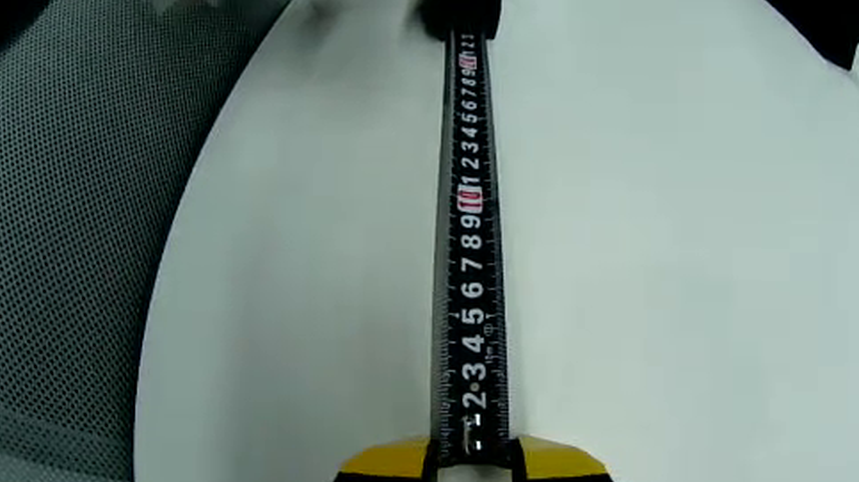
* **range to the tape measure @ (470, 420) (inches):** 4.5
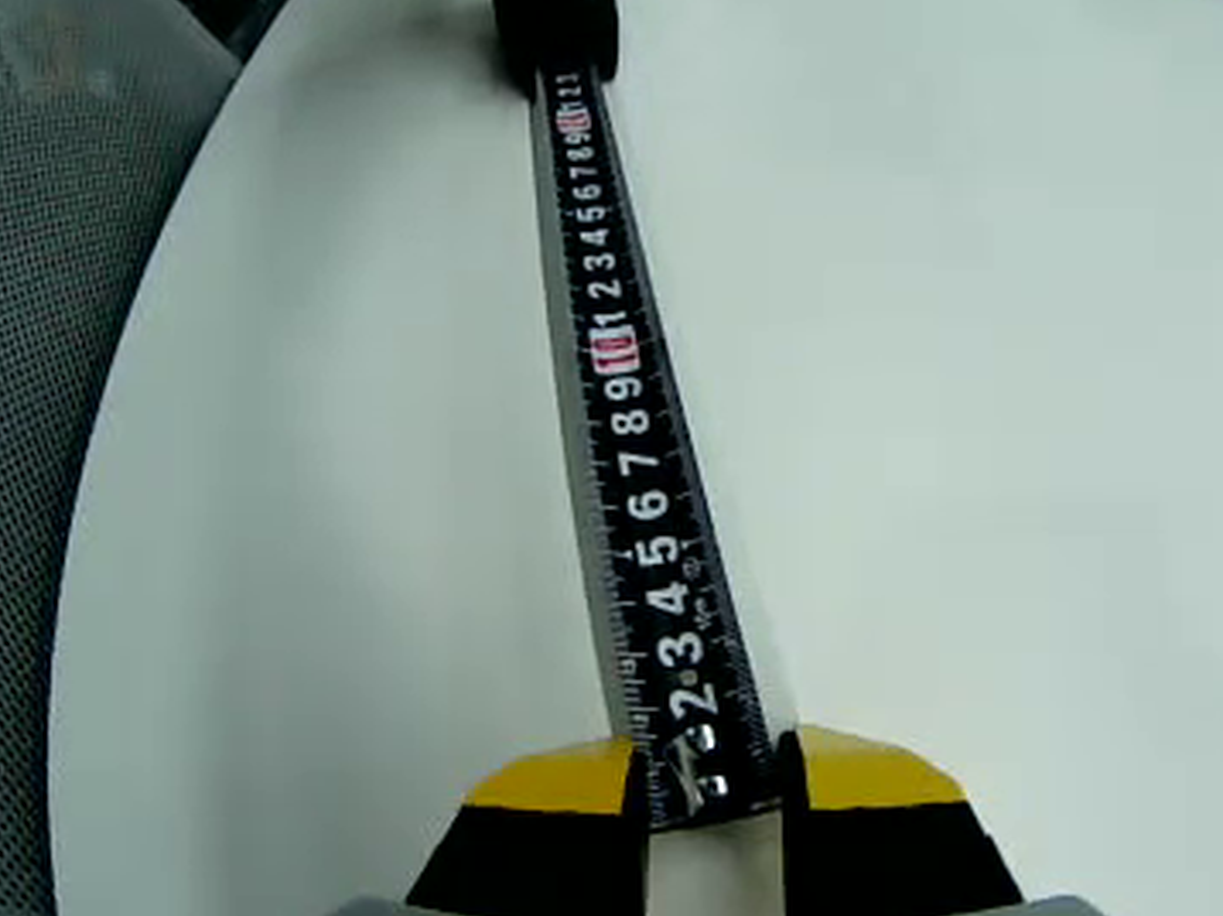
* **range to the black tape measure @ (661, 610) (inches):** 5.2
